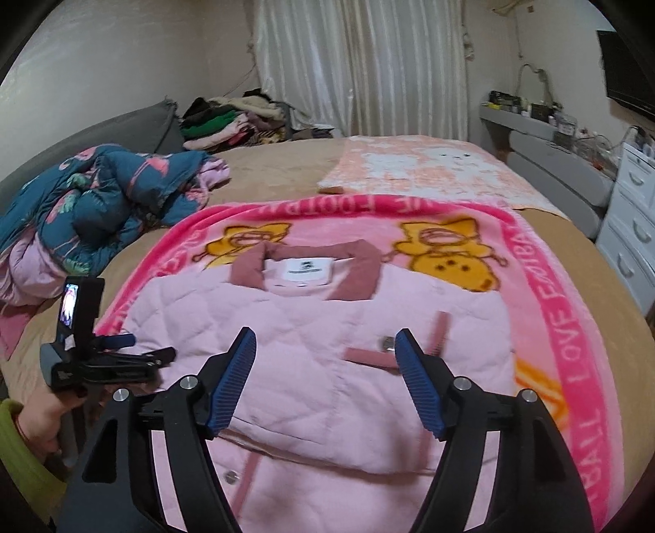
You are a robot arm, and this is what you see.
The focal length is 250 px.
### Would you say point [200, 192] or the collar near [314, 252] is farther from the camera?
Point [200, 192].

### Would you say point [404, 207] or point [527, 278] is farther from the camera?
Point [404, 207].

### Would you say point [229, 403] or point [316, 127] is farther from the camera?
Point [316, 127].

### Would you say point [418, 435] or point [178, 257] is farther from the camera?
Point [178, 257].

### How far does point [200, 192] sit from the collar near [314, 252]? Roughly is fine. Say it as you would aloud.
Six hundred thirty-eight millimetres.

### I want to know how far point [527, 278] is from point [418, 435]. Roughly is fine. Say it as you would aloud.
Three hundred forty-five millimetres.

